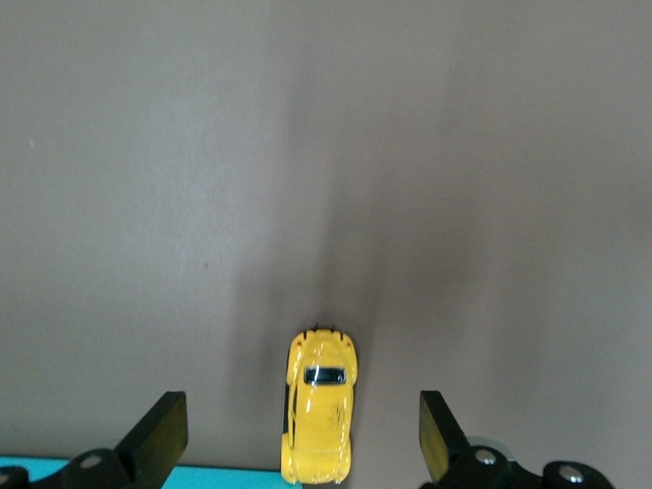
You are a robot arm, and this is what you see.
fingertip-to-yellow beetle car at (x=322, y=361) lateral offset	0.006 m right
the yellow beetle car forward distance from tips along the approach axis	0.087 m
